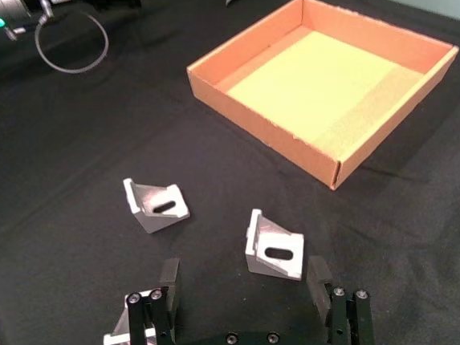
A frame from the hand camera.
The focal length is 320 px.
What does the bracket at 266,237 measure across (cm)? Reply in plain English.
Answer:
It measures about 3.7 centimetres.
